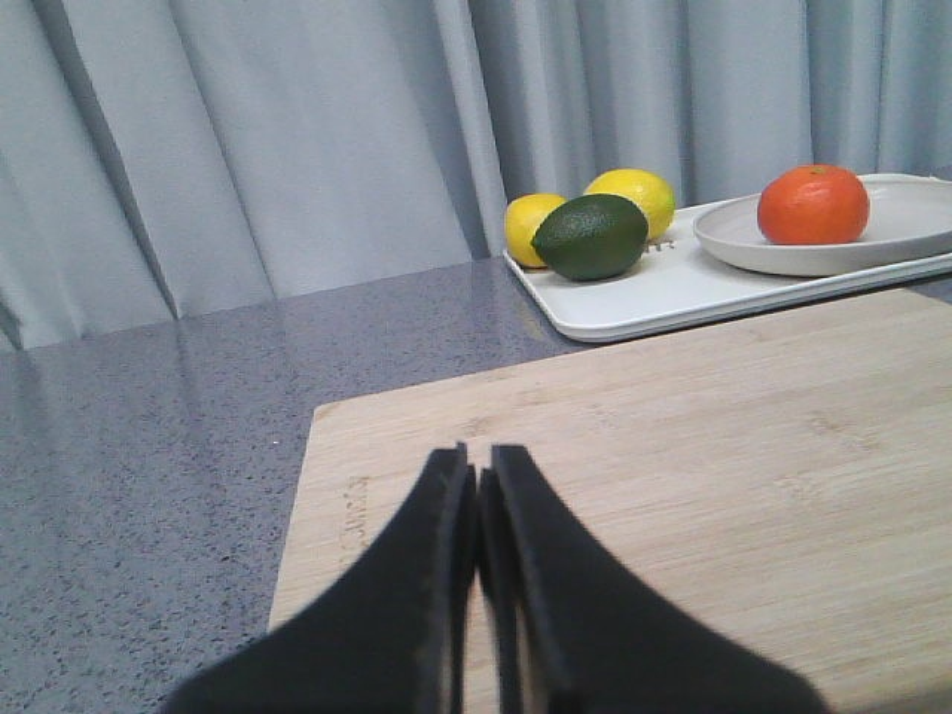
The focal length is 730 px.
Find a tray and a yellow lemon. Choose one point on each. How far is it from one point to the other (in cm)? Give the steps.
Tray: pixel (679, 286), depth ≈ 51.3 cm
Yellow lemon: pixel (527, 211), depth ≈ 59.1 cm
Difference across the image ≈ 12.0 cm
Depth difference = 59.1 - 51.3 = 7.8 cm
Distance = sqrt(difference across the image^2 + depth difference^2) = sqrt(12.0^2 + 7.8^2) = 14.3 cm
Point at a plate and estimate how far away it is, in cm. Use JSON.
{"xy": [911, 207], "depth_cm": 57.8}
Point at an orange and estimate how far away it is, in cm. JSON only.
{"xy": [818, 204], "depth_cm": 49.3}
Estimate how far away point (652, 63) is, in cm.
67.6
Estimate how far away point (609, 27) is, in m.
0.69
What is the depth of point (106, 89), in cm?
58.8
